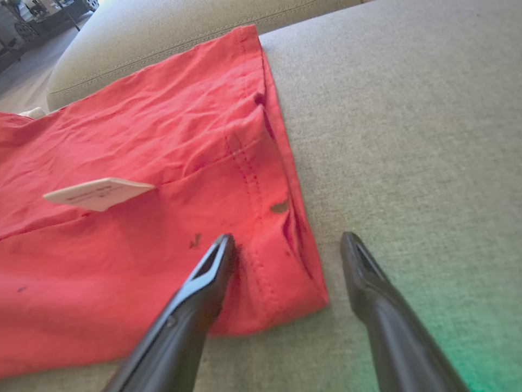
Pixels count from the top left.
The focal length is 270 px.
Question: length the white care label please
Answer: 0.044 metres

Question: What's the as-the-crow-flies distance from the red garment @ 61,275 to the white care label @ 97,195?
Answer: 0.041 metres

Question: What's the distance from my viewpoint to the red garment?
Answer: 0.123 metres

